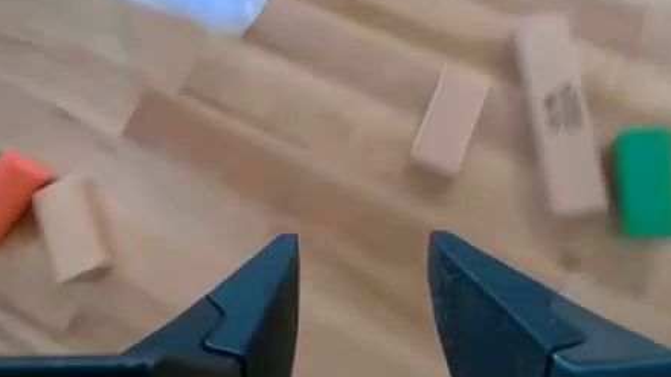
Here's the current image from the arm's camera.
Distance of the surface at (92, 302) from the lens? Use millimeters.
approx. 311mm

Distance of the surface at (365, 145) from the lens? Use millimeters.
approx. 317mm

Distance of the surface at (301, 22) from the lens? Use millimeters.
approx. 334mm

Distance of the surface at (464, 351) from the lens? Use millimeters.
approx. 88mm

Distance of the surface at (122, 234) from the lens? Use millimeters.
approx. 317mm

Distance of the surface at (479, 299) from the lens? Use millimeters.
approx. 80mm

